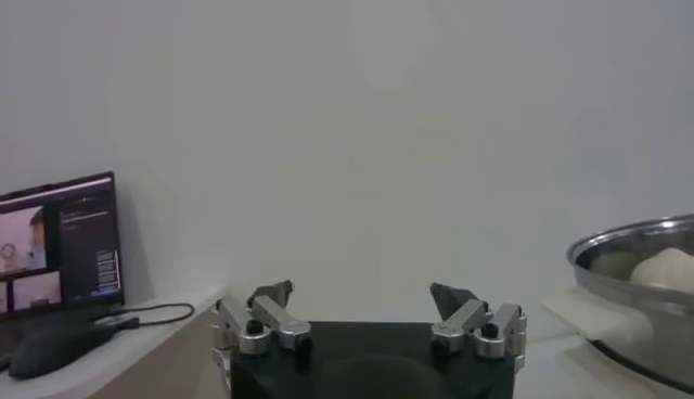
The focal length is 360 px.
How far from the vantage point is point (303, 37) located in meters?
0.639

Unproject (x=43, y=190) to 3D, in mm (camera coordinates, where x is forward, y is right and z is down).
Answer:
(675, -583, -20)

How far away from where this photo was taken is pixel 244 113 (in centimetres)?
65.4

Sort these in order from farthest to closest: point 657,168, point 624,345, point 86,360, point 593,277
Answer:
1. point 657,168
2. point 86,360
3. point 593,277
4. point 624,345

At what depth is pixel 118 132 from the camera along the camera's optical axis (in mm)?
677

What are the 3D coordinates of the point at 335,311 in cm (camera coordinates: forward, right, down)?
(65.6, -2.4, 20.3)

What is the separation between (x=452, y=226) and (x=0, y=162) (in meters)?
0.882

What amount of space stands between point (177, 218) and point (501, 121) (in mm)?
616

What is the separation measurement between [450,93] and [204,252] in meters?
0.534

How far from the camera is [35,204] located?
0.676 meters

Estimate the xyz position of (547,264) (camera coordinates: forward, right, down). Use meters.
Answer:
(0.614, 0.344, 0.109)

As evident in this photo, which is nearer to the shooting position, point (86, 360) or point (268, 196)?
point (86, 360)

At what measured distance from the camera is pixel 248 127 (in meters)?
0.655

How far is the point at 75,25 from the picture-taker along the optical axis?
0.677 metres

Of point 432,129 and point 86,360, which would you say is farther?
point 432,129

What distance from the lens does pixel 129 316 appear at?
55.3 cm

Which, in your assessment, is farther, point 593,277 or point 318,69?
point 318,69

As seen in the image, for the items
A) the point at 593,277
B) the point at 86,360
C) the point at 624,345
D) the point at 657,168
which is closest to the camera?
the point at 624,345

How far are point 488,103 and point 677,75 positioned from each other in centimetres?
29.5

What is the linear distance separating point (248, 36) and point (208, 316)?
53.1cm

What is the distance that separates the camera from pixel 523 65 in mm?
604

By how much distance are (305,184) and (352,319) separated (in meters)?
0.261

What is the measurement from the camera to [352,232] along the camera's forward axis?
64.5 centimetres
